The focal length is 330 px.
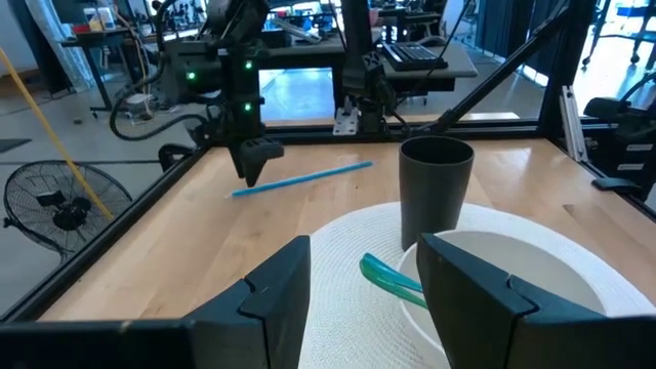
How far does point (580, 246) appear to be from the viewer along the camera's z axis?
1.266 ft

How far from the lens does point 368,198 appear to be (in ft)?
1.711

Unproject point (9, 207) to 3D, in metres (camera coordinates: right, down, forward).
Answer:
(-1.477, 0.090, 1.513)

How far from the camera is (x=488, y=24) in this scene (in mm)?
4492

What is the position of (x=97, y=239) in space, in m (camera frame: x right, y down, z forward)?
(-0.315, 0.069, 0.444)

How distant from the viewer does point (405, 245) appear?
399 mm

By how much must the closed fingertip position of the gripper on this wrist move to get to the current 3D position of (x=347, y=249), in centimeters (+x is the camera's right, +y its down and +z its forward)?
(1.1, 5.8, 30.6)

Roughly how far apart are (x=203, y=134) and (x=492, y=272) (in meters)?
0.446

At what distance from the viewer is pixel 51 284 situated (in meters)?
0.373

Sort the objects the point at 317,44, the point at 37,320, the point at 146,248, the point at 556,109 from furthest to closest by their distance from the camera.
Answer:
1. the point at 317,44
2. the point at 556,109
3. the point at 146,248
4. the point at 37,320

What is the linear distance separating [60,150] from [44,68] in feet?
16.662

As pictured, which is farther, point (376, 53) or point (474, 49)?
point (474, 49)

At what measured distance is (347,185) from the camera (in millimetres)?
562

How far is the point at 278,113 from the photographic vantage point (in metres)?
3.262

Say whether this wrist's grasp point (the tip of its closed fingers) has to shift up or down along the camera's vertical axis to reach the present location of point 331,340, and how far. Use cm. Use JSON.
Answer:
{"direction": "down", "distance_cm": 12.1}

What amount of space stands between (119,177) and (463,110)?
106.83 inches

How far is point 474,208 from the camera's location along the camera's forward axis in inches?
18.55

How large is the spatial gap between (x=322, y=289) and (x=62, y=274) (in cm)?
30.8

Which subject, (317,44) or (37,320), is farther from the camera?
(317,44)

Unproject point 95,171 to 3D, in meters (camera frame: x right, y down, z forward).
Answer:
(-1.036, -0.072, 1.450)

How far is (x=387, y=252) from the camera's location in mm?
406

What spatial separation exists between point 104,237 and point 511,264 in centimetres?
50.2

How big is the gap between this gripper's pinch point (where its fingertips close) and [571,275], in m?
0.246

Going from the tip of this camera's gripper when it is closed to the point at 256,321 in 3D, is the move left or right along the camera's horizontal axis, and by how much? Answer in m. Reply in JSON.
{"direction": "left", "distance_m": 0.023}

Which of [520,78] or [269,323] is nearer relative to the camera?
[269,323]

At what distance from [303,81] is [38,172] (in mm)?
3373

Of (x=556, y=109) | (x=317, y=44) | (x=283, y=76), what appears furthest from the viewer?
(x=283, y=76)
